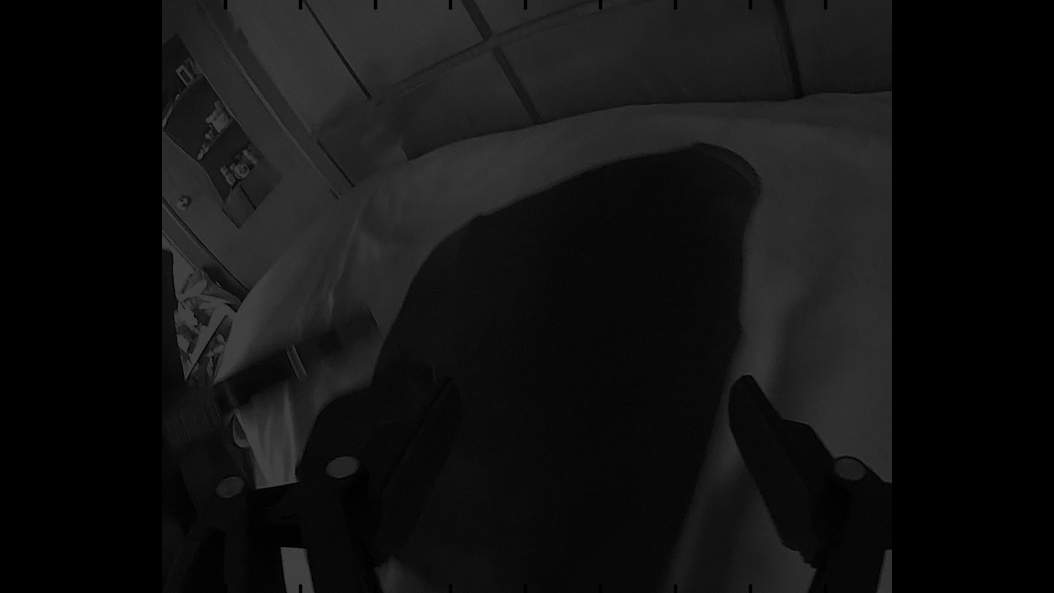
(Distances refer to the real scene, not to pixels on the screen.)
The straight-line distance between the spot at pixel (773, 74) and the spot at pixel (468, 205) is 17.2 inches.
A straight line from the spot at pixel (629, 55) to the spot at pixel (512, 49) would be 7.6 inches long.
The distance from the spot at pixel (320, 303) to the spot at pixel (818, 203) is 25.4 inches.
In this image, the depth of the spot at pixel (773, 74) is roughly 16.3 inches.
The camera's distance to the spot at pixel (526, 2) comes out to 20.2 inches.
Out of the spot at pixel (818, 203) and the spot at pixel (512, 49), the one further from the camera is the spot at pixel (512, 49).
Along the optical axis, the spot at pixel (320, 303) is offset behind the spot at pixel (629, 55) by 4.1 inches.
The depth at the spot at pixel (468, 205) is 22.8 inches.
